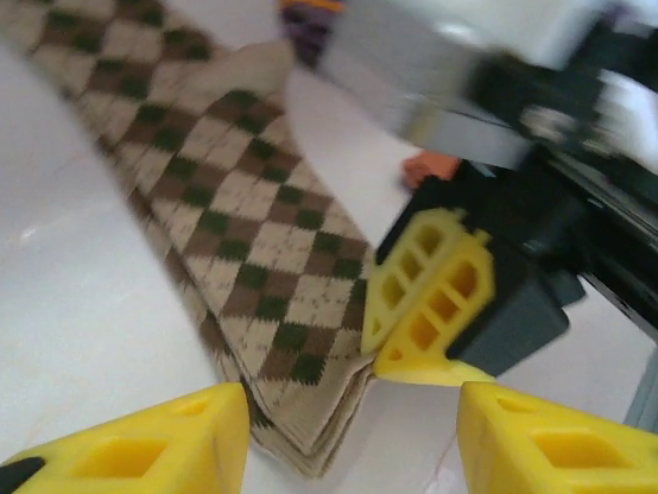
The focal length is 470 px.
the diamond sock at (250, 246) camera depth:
0.199 m
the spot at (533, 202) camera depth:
0.128 m
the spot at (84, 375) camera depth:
0.154 m
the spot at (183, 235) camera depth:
0.187 m
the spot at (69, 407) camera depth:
0.148 m
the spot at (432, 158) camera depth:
0.255 m
